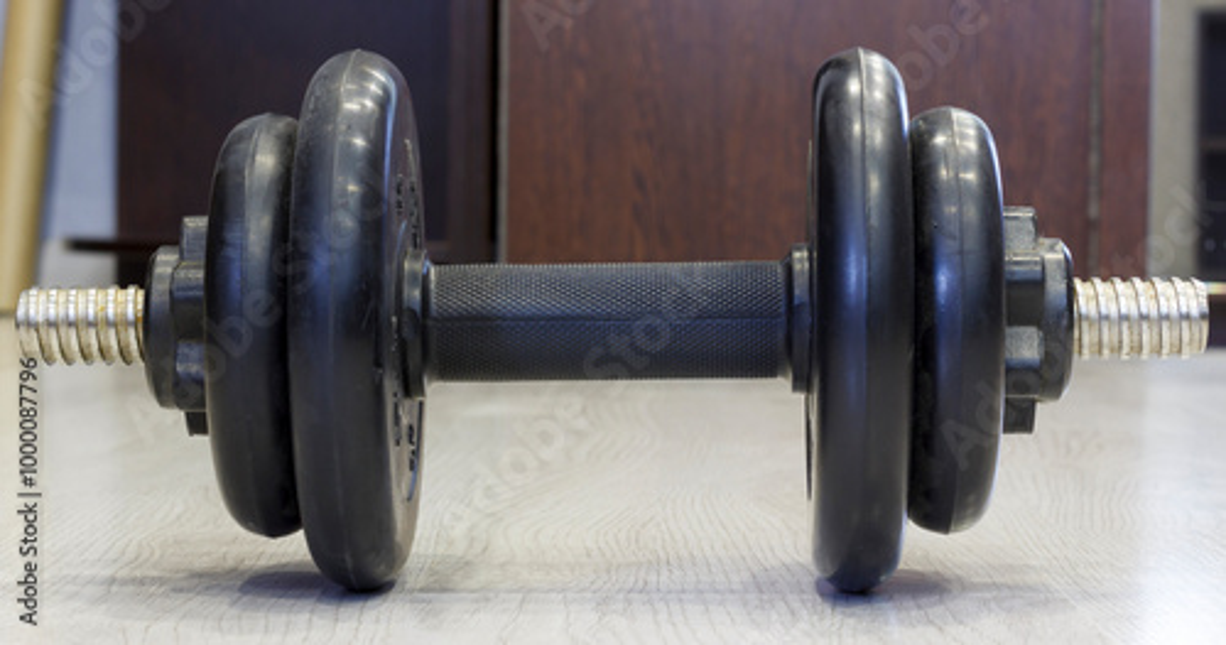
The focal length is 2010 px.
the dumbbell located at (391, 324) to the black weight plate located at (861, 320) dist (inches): 5.8
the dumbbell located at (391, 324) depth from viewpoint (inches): 25.0
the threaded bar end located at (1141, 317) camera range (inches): 26.4
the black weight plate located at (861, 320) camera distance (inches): 23.8
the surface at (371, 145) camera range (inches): 24.9
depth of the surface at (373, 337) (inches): 24.4
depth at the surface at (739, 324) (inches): 26.8
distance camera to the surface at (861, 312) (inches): 23.8
